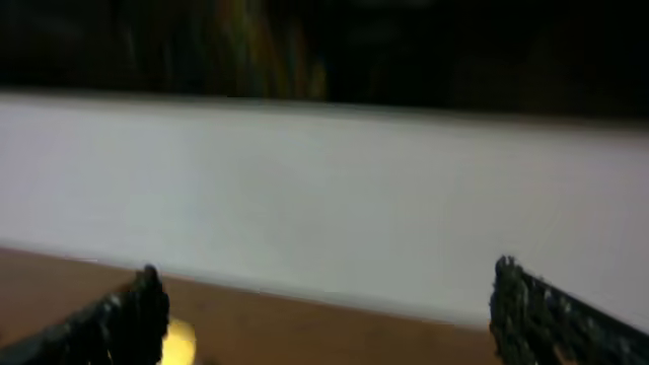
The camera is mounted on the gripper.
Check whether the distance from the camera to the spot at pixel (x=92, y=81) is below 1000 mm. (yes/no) Yes.
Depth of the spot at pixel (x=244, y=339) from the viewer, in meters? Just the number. 0.532
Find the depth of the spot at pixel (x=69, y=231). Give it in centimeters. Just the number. 78.5
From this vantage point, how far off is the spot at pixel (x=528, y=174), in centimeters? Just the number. 55.3
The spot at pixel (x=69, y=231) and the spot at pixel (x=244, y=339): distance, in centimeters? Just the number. 56.2
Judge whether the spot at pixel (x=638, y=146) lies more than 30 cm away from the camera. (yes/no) Yes.
